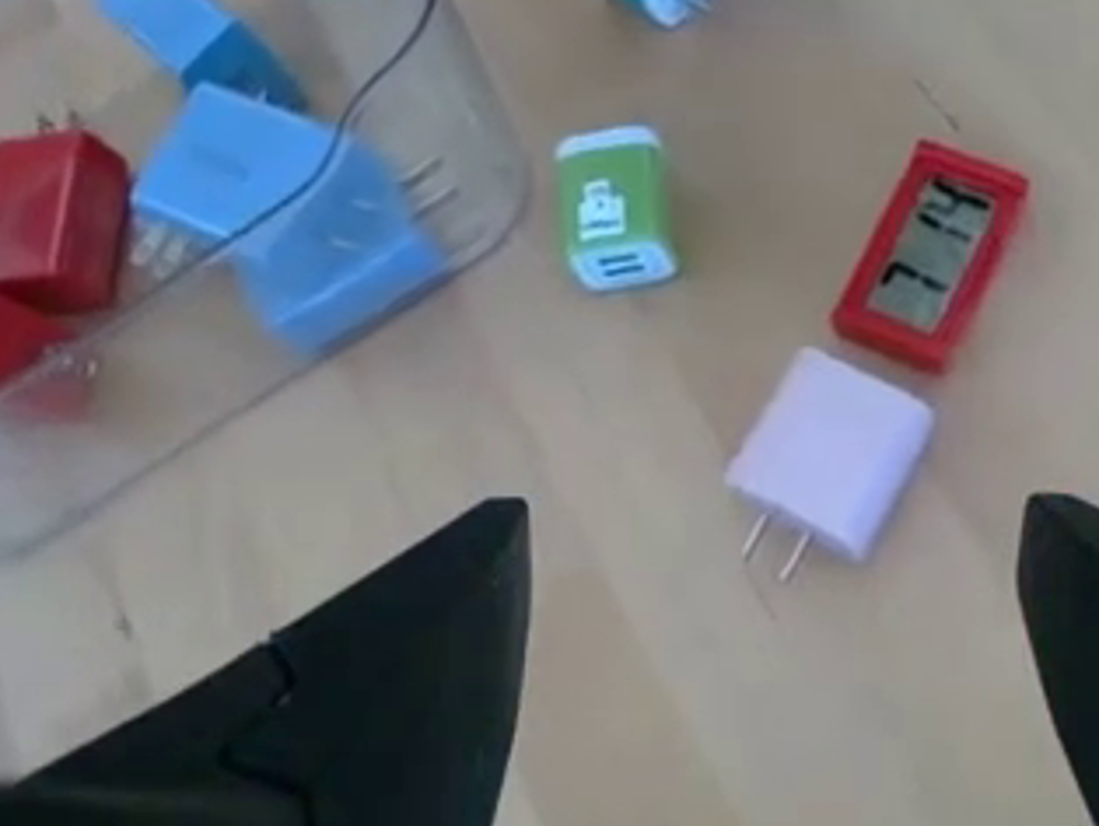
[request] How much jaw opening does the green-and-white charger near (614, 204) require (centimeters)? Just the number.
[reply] 3.1
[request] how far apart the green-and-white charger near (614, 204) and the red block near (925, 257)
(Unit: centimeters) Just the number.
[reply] 9.2
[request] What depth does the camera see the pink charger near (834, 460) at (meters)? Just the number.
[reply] 0.301
